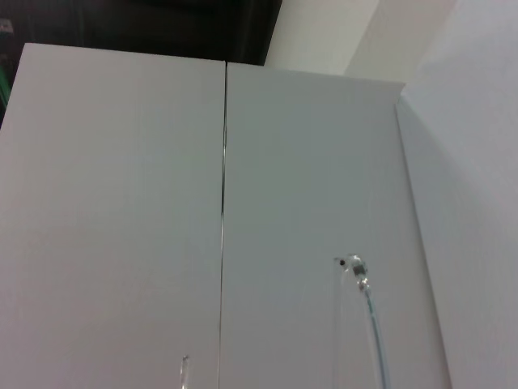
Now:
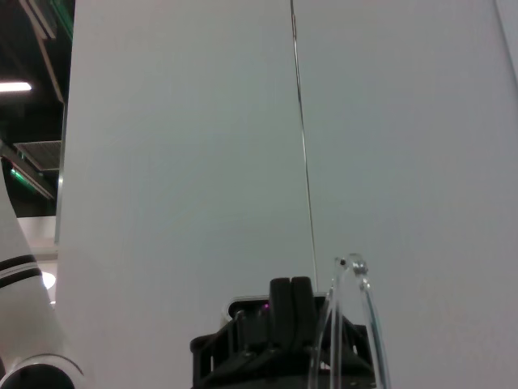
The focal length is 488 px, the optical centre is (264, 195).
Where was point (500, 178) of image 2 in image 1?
[399, 304]
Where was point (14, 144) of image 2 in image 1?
out of view
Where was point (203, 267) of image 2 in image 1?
[101, 370]
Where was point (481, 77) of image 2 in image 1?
[388, 209]
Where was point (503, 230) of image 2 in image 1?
[399, 355]
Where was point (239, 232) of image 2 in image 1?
[146, 335]
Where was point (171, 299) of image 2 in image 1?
out of view
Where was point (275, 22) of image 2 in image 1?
[209, 134]
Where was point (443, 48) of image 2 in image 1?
[357, 178]
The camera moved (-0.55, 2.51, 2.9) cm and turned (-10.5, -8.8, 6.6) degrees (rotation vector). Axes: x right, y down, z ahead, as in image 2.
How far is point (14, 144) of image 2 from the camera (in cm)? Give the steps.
In image 1: out of view, so can't triangulate
Depth ≈ 339.2 cm
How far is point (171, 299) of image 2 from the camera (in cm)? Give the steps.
In image 1: out of view, so can't triangulate
Depth ≈ 71.0 cm
